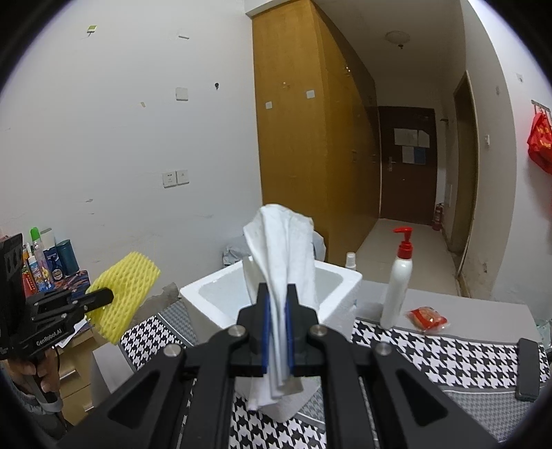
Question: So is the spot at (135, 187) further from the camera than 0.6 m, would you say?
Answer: Yes

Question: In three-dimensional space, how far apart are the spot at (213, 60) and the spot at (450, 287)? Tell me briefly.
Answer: 2.72 m

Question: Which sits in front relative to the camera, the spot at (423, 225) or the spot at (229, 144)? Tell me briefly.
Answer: The spot at (229, 144) is the nearer one.

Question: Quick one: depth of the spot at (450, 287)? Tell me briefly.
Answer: About 1.45 m from the camera.

